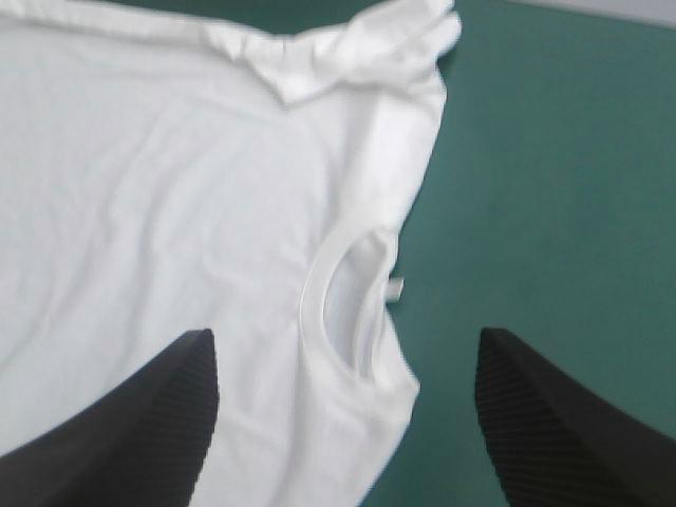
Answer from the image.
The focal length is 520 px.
For the white T-shirt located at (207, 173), what's the left/right correction for the gripper? Report lengths in centimeters. No need to be exact.
Left 12 centimetres
In the direction the gripper is pointing, how far off is the white T-shirt? Report lengths in centimeters. No need to be exact.
35 centimetres
